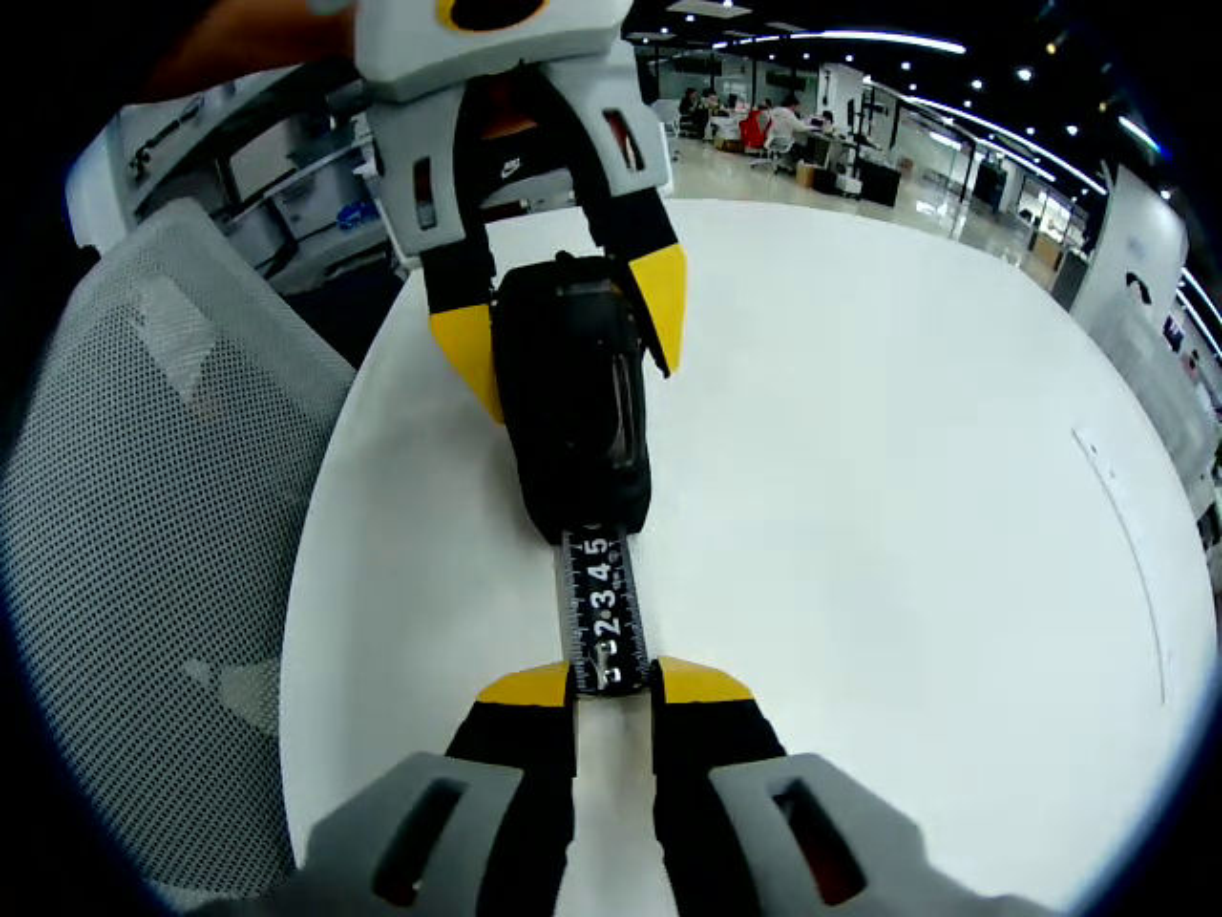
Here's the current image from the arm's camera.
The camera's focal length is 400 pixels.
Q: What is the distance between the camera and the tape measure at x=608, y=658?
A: Approximately 11.2 cm.
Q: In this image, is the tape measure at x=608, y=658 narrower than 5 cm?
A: Yes.
